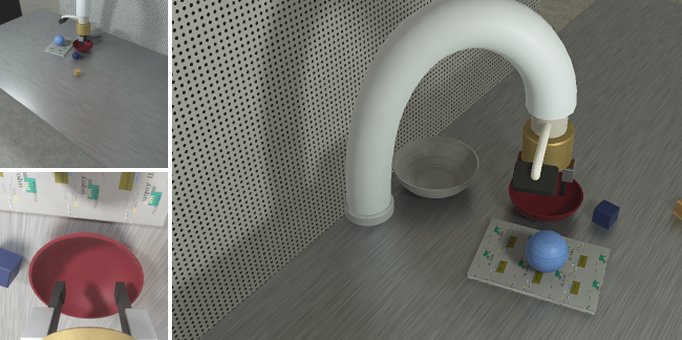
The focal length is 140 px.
Taking depth into account, the surface at (x=62, y=311) and the surface at (x=120, y=240) are 123 mm apart.
The bowl @ (x=86, y=273) has a depth from the camera of 201 mm.
The range from the camera to the surface at (x=16, y=249) is 194 mm.
The z-distance from the camera to the cube @ (x=1, y=267) is 171 mm.
The 3D distance between the bowl @ (x=86, y=273) and the cube @ (x=1, y=267) comes to 102 mm.
Looking through the camera, the surface at (x=25, y=209) is about 153 mm away.
In this image, the depth of the surface at (x=29, y=209) is roughly 152 mm.
Seen from the camera, the surface at (x=62, y=311) lies at a depth of 201 mm.
